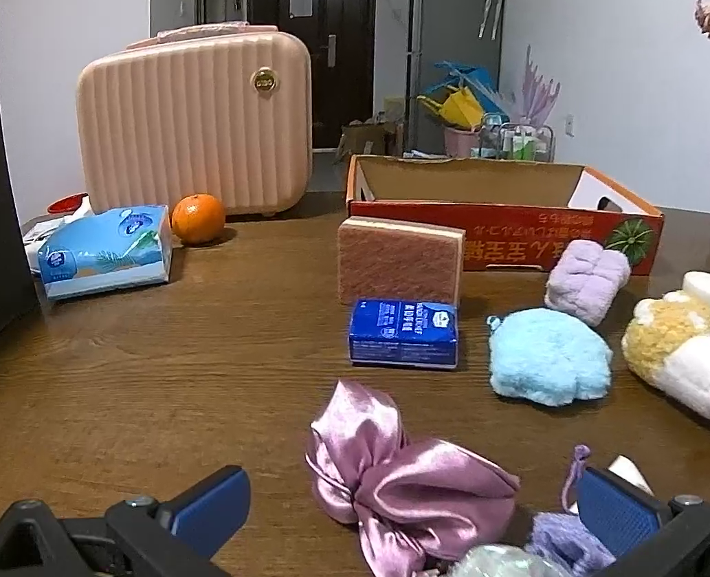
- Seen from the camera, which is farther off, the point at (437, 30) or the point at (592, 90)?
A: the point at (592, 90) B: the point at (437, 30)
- B
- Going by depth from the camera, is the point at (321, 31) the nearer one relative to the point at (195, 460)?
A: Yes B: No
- B
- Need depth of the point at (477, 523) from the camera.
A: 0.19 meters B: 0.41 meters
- A
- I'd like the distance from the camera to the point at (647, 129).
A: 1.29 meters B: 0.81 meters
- A
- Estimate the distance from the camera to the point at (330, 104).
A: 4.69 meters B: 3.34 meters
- A
